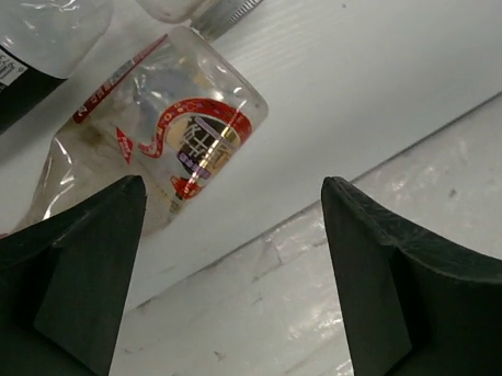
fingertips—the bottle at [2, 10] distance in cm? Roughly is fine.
About 9 centimetres straight-line.
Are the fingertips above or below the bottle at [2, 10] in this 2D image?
In the 2D image, the fingertips are below the bottle at [2, 10].
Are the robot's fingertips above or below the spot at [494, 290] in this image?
In the image, the robot's fingertips are above the spot at [494, 290].
